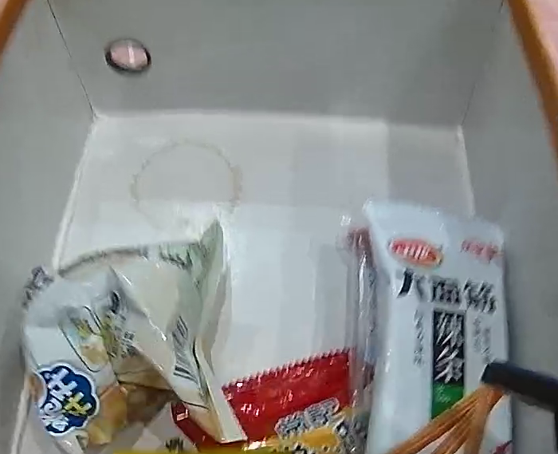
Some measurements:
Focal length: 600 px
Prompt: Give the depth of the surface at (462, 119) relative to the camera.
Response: About 0.313m

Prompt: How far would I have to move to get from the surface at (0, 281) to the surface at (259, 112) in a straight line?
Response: About 0.166m

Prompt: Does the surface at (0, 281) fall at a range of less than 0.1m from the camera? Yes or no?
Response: No

